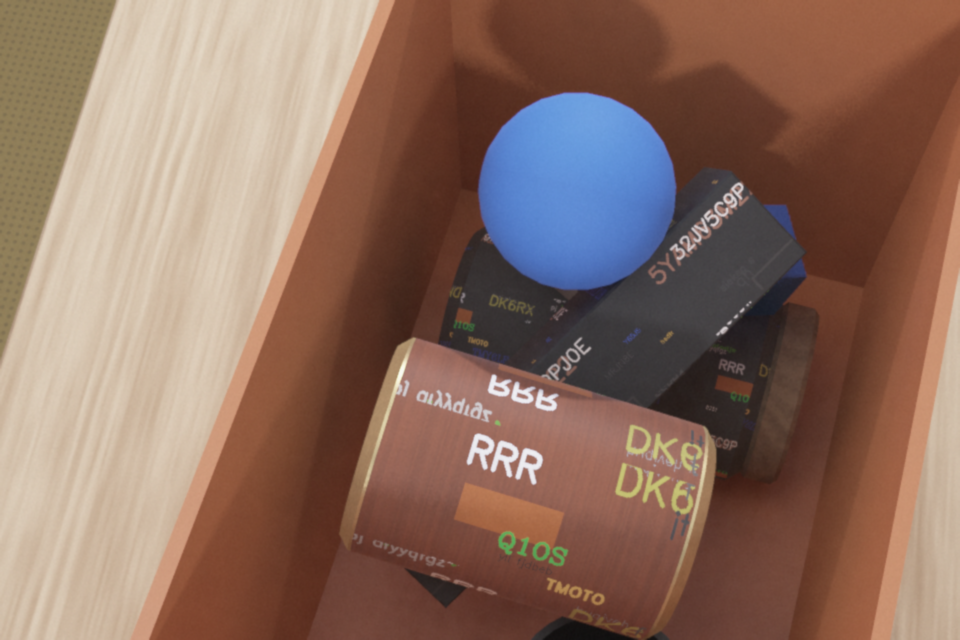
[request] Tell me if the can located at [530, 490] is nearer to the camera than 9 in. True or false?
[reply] False.
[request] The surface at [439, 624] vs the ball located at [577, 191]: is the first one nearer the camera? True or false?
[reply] False.
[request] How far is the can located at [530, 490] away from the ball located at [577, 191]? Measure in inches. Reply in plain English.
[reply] Approximately 4 in.
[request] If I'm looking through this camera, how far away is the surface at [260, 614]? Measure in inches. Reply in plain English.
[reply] 22 in, roughly.
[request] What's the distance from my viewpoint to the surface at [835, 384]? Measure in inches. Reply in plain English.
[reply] Approximately 28 in.
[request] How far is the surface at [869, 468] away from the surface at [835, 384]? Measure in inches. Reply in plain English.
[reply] Just about 7 in.
